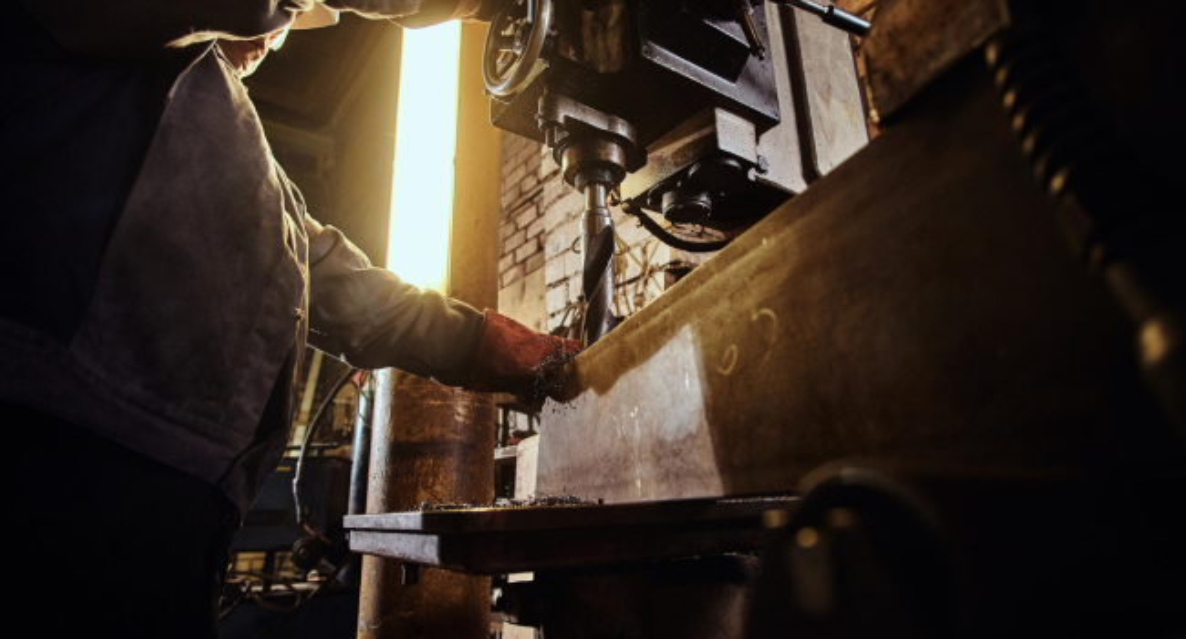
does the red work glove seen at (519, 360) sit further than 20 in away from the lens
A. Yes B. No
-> A
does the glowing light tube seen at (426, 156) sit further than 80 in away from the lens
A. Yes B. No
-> B
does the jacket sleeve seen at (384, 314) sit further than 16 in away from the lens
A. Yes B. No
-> A
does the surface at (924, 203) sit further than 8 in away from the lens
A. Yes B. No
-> A
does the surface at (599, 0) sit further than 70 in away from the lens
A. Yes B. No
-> B
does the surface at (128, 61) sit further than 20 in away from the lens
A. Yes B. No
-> A
